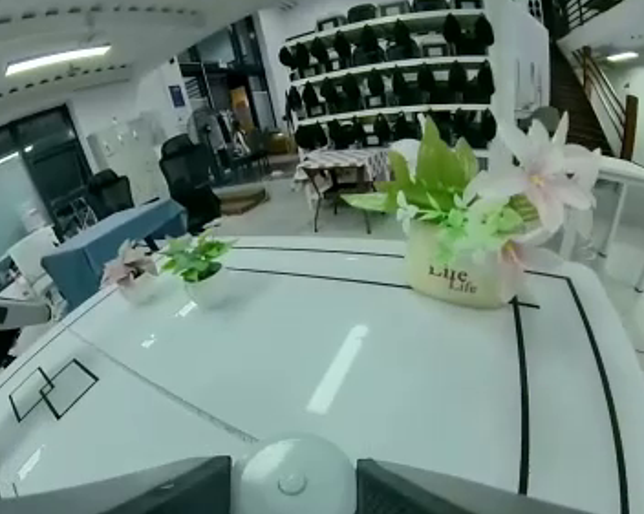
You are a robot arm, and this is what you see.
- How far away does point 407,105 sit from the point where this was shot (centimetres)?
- The camera is separated from point 407,105 by 257.3cm.
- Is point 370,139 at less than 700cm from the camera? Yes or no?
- yes
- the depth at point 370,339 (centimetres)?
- Point 370,339 has a depth from the camera of 24.8cm.
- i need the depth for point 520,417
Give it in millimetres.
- Point 520,417 appears at a camera distance of 154mm.
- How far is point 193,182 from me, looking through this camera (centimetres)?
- From the lens, point 193,182 is about 233.4cm away.
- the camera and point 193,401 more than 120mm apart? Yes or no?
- yes
